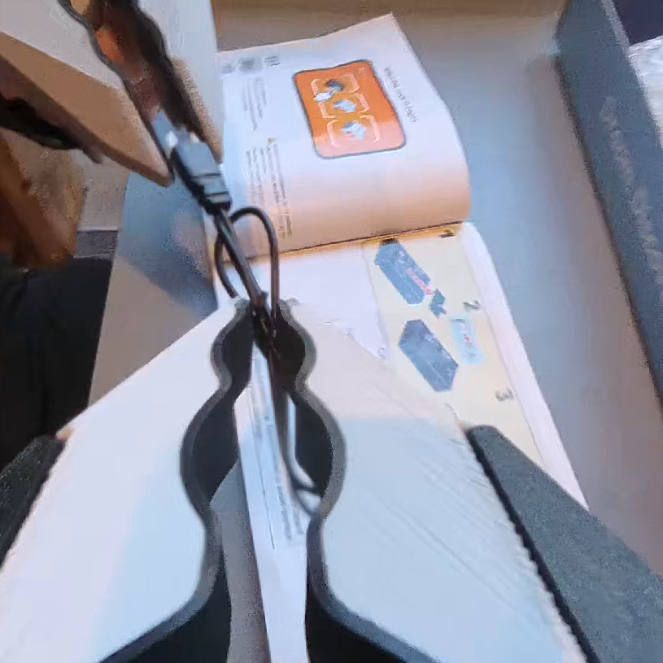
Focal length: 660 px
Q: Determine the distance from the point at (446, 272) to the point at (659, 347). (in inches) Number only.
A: 3.8
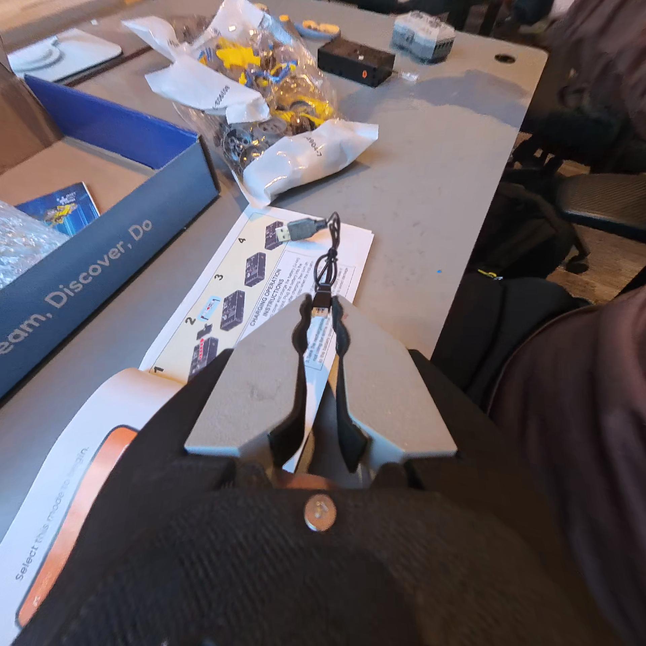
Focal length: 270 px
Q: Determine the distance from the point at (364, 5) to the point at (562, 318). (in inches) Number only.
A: 29.9
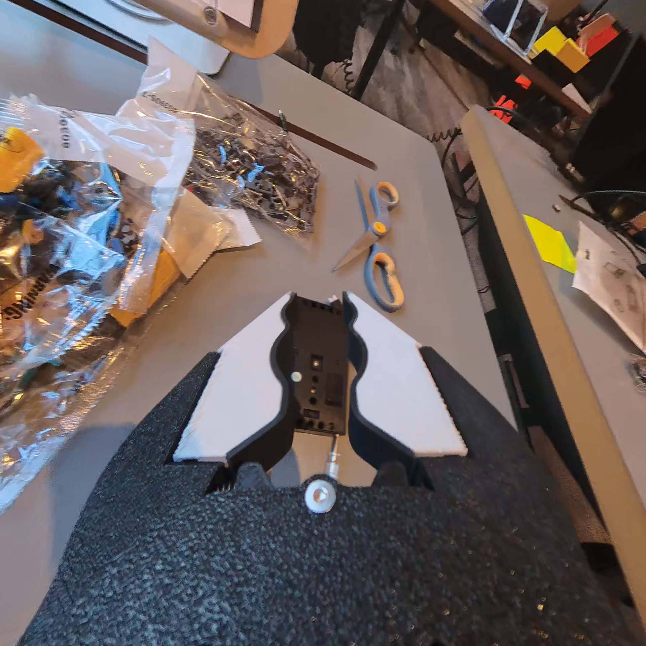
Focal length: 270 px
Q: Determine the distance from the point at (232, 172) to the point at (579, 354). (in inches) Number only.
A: 15.0
